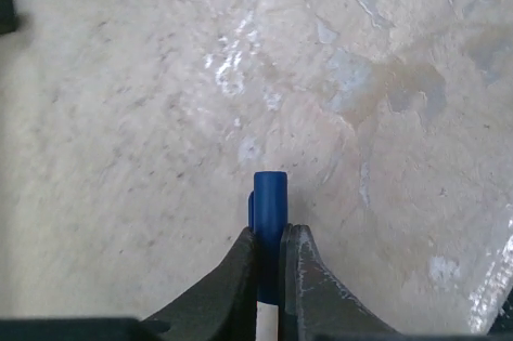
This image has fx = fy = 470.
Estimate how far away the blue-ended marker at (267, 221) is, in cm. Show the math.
Real size ≈ 4.0 cm
Edges: (267, 171), (267, 302)
Size in the image = 302 - 171 = 131 px
Distance from the camera = focal length · real size / size in the image = 470 · 4.0 / 131 = 14.4 cm
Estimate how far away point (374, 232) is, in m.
0.165
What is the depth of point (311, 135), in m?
0.172
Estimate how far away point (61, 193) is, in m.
0.178
